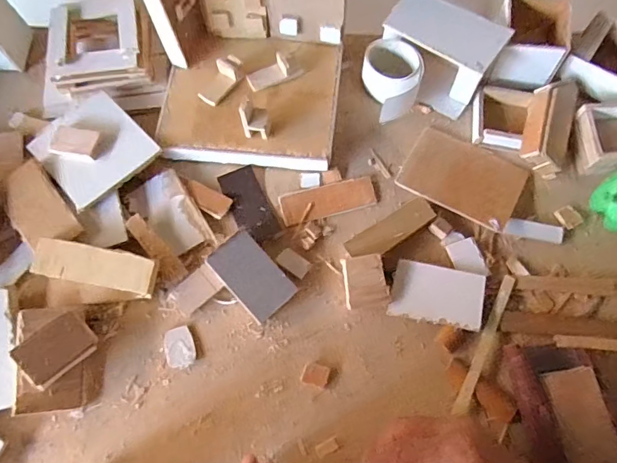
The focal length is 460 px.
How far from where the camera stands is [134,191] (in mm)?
444

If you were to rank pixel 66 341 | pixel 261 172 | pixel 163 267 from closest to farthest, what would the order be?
pixel 66 341 < pixel 163 267 < pixel 261 172

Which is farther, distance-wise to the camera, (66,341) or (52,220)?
(52,220)

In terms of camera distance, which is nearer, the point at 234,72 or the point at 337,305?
the point at 337,305

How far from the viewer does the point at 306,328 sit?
1.337 feet

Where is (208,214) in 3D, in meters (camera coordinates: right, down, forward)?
(-0.095, -0.017, 0.442)

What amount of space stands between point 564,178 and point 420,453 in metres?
0.316

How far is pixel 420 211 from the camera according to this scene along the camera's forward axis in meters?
0.435

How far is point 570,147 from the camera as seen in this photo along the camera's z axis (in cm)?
46.1

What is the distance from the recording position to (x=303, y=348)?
40.2 cm

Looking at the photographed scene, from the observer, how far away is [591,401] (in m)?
0.371

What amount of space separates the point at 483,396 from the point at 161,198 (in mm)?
339

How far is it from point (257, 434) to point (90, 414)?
0.462 feet

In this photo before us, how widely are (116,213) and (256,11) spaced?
9.39 inches

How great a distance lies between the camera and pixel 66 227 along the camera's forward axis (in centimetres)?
42.2

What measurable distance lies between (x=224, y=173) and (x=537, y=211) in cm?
30.9

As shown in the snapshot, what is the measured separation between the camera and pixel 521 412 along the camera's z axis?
0.372 metres

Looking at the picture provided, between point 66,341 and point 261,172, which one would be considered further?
point 261,172

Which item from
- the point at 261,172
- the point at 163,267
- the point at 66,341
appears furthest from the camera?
the point at 261,172

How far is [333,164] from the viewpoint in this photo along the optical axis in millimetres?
468

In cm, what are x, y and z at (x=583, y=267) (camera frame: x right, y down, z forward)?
(25.4, 3.4, 42.8)

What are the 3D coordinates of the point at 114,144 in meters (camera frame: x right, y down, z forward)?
(-0.186, -0.083, 0.442)

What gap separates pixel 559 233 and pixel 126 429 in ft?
1.384
